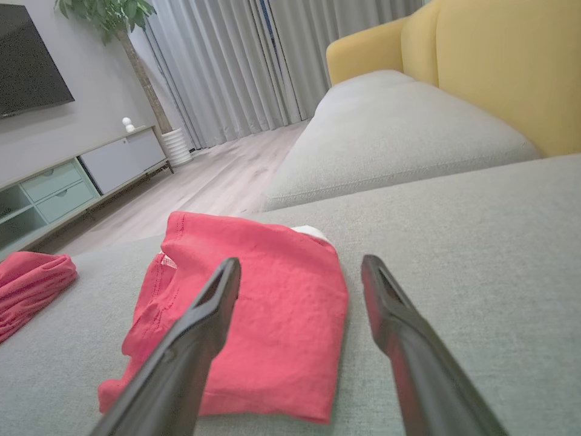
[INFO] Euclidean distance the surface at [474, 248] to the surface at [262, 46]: 3.8 meters.
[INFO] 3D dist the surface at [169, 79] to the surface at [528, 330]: 4.4 meters.
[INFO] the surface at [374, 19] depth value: 3.1 meters.
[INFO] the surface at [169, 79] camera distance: 3.8 meters.
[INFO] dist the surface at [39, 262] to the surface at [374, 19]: 3.6 meters.
